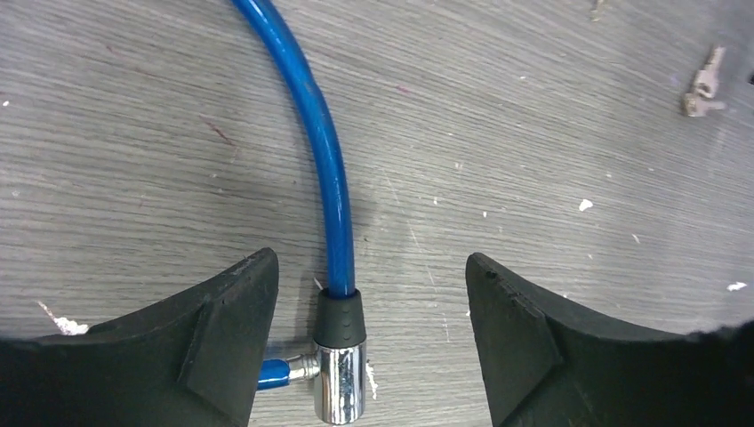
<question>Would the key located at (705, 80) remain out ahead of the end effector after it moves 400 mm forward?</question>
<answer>no</answer>
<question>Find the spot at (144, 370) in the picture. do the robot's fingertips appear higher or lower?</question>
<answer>In the picture, the robot's fingertips appear higher than the spot at (144, 370).</answer>
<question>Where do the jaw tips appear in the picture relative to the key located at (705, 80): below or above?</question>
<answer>The jaw tips appear below the key located at (705, 80) in the picture.</answer>
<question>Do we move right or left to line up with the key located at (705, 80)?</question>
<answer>Confirmed: right.</answer>
